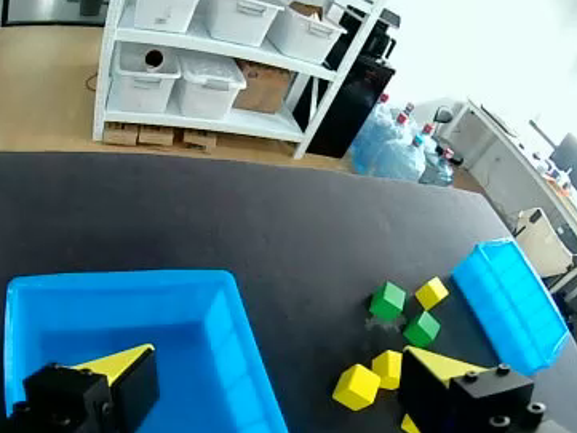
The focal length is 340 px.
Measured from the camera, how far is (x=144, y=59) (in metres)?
1.187

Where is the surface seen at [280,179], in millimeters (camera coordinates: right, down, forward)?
(-11, -52, 475)

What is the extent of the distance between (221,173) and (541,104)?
149.34 inches

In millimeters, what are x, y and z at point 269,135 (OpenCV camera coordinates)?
(-99, -427, 1725)

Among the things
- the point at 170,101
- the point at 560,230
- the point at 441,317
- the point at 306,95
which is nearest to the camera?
the point at 441,317

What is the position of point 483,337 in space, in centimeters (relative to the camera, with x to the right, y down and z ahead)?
(30.3, 18.4, 43.3)

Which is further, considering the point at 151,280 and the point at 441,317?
the point at 441,317

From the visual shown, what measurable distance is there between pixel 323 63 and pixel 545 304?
1.478 meters

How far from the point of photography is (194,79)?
133.8cm

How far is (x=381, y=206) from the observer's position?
550 millimetres

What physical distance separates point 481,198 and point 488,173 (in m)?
2.446

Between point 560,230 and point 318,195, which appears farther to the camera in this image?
point 560,230

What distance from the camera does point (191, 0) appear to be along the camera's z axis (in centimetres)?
108.5

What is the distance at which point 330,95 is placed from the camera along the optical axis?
5.423ft

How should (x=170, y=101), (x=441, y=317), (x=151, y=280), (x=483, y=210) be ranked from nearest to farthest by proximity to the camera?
1. (x=151, y=280)
2. (x=441, y=317)
3. (x=483, y=210)
4. (x=170, y=101)

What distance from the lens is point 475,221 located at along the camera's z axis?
71.1 cm

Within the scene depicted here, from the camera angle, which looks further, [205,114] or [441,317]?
[205,114]

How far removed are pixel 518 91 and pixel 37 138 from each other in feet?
13.369

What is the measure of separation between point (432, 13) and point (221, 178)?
8.468 feet

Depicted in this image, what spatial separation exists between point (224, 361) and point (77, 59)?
236.4 cm

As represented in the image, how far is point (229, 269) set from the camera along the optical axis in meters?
0.338

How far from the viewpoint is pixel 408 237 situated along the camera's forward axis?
0.522m

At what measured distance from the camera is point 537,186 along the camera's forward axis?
2396mm
